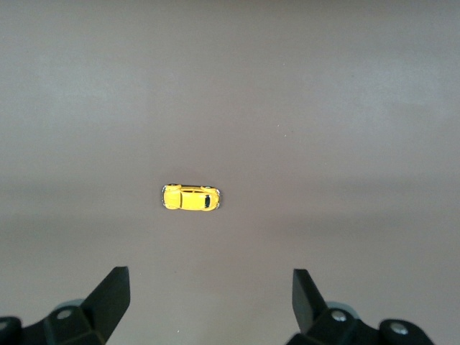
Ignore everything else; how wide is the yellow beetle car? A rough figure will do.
46 millimeters
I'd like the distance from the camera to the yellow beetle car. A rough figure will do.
525 millimeters
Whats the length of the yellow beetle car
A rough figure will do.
112 millimeters
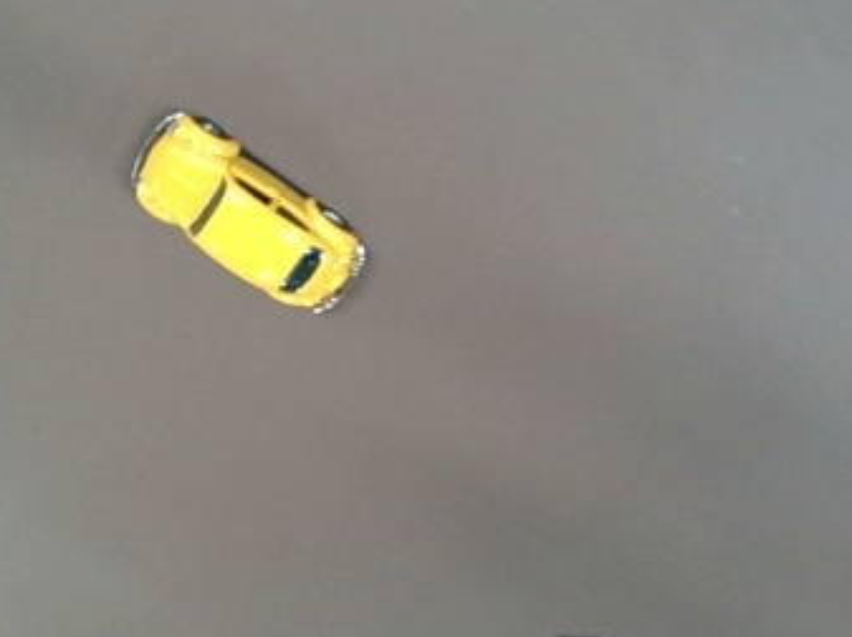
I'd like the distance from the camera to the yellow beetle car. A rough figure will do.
426 millimeters
